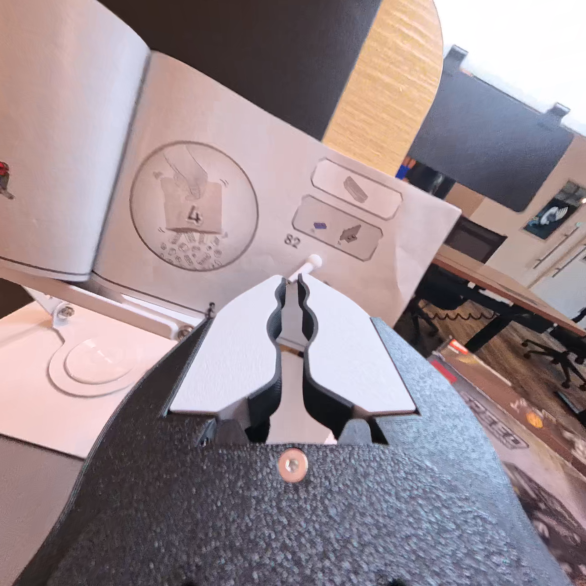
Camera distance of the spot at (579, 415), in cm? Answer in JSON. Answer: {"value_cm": 220.3}
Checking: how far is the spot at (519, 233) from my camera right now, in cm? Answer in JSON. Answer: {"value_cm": 390.2}
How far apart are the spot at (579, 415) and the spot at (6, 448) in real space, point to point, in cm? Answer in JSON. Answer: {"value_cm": 357.7}
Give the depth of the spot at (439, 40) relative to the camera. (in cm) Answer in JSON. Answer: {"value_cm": 13.1}
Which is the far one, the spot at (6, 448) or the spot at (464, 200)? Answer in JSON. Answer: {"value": "spot at (464, 200)"}
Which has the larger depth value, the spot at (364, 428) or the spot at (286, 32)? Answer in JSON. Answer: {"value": "spot at (286, 32)"}
